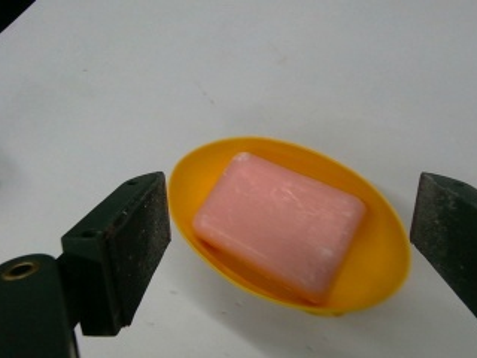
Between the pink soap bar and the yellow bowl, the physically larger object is the yellow bowl.
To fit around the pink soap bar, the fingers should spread 51 mm.
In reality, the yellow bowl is 75 mm wide.
